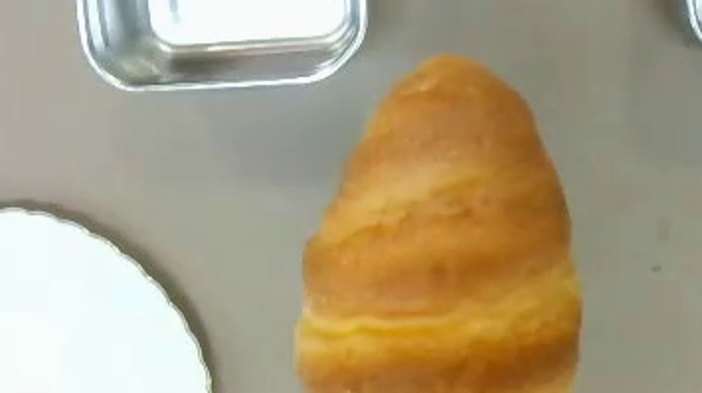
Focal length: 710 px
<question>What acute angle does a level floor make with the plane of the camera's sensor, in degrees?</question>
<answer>18</answer>
